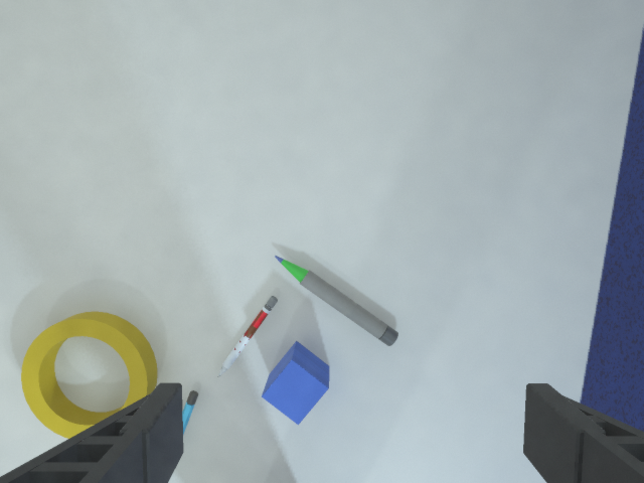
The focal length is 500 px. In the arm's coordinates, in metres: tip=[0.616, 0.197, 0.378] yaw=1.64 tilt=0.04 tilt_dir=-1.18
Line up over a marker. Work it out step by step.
Marker: at (342, 303)
Going straight down, the gripper lands at: (341, 260)
Error right in the image ≈ 0.002 m
Error up in the image ≈ -0.033 m
Image right, in the arm's axes = (cos(yaw), sin(yaw)) = (cos(1.64), sin(1.64)) = (-0.069, 0.998)
Image up, in the arm's axes = (-sin(yaw), cos(yaw)) = (-0.998, -0.069)
Move = error right × image right + error up × image up = 0.002 × (-0.069, 0.998) + (-0.033) × (-0.998, -0.069) = (0.033, 0.004) m
New position = tip + move = (0.616, 0.197) + (0.033, 0.004) = (0.649, 0.201) m
Length of the move = √(0.033² + 0.004²) = 0.033 m
Lined up before moving (within 0.02 m)? 0.033 ≥ 0.02, so no
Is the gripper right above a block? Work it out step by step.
Block: at (297, 382)
Going straight down, the gripper lands at: (341, 260)
Error right in the image ≈ -0.033 m
Error up in the image ≈ -0.088 m
Image right, in the arm's axes = (cos(yaw), sin(yaw)) = (cos(1.64), sin(1.64)) = (-0.069, 0.998)
Image up, in the arm's axes = (-sin(yaw), cos(yaw)) = (-0.998, -0.069)
Move = error right × image right + error up × image up = -0.033 × (-0.069, 0.998) + (-0.088) × (-0.998, -0.069) = (0.090, -0.027) m
New position = tip + move = (0.616, 0.197) + (0.090, -0.027) = (0.706, 0.170) m
Length of the move = √(0.090² + (-0.027)²) = 0.094 m
Lined up (within 0.02 m)? 0.094 ≥ 0.02, so no
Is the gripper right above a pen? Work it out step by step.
Pen: at (248, 334)
Going straight down, the gripper lands at: (341, 260)
Error right in the image ≈ -0.078 m
Error up in the image ≈ -0.063 m
Image right, in the arm's axes = (cos(yaw), sin(yaw)) = (cos(1.64), sin(1.64)) = (-0.069, 0.998)
Image up, in the arm's axes = (-sin(yaw), cos(yaw)) = (-0.998, -0.069)
Move = error right × image right + error up × image up = -0.078 × (-0.069, 0.998) + (-0.063) × (-0.998, -0.069) = (0.068, -0.073) m
New position = tip + move = (0.616, 0.197) + (0.068, -0.073) = (0.684, 0.124) m
Length of the move = √(0.068² + (-0.073)²) = 0.100 m
Lined up (within 0.02 m)? 0.100 ≥ 0.02, so no
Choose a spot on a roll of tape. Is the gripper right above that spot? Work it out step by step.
Roll of tape: at (47, 385)
Going straight down, the gripper lands at: (341, 260)
Error right in the image ≈ -0.248 m
Error up in the image ≈ -0.109 m
Image right, in the arm's axes = (cos(yaw), sin(yaw)) = (cos(1.64), sin(1.64)) = (-0.069, 0.998)
Image up, in the arm's axes = (-sin(yaw), cos(yaw)) = (-0.998, -0.069)
Move = error right × image right + error up × image up = -0.248 × (-0.069, 0.998) + (-0.109) × (-0.998, -0.069) = (0.126, -0.240) m
New position = tip + move = (0.616, 0.197) + (0.126, -0.240) = (0.742, -0.043) m
Length of the move = √(0.126² + (-0.240)²) = 0.271 m
Lined up (within 0.02 m)? 0.271 ≥ 0.02, so no
